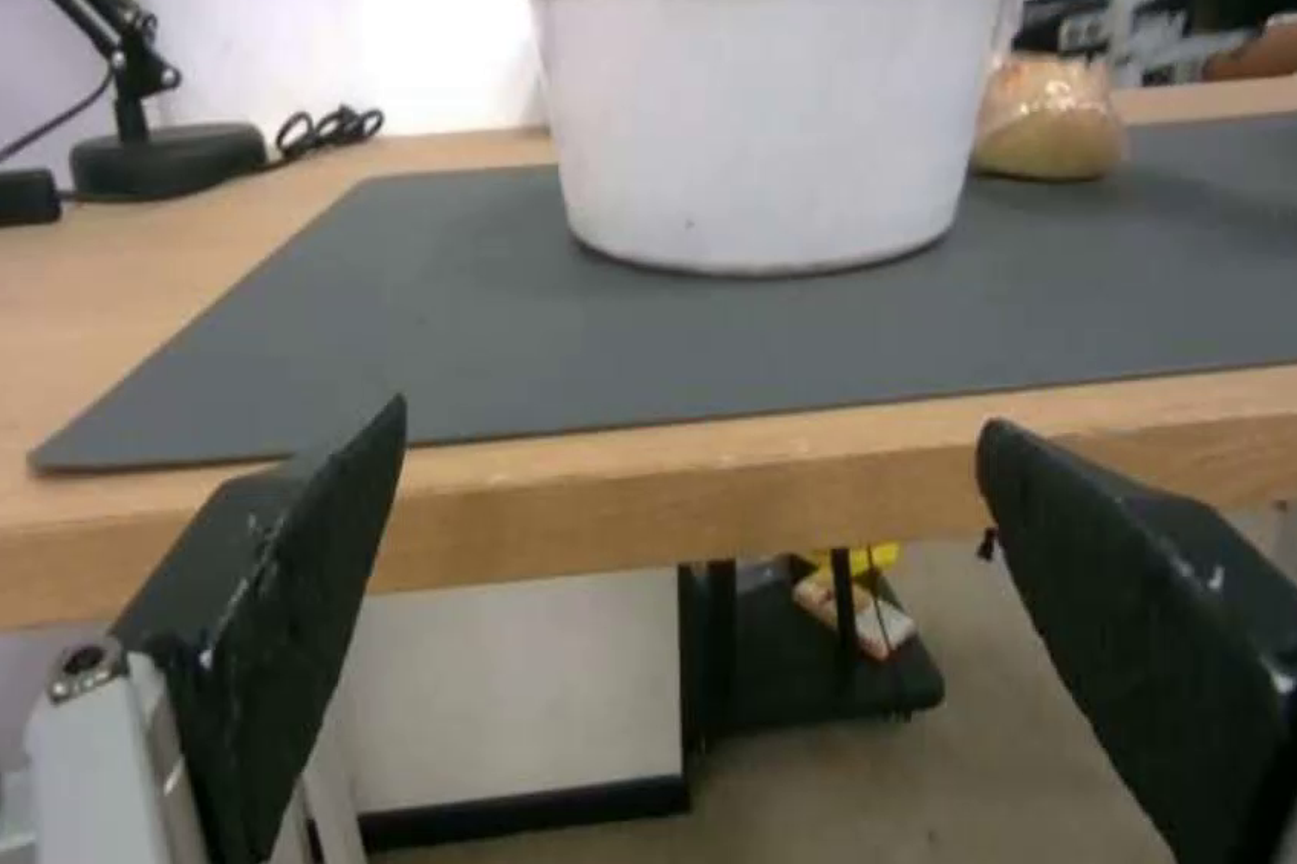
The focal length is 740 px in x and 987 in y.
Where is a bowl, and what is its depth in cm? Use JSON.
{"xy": [770, 90], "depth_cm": 28.2}
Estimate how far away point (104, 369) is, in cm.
28.3
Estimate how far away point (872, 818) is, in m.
1.10
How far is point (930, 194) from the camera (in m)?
0.32
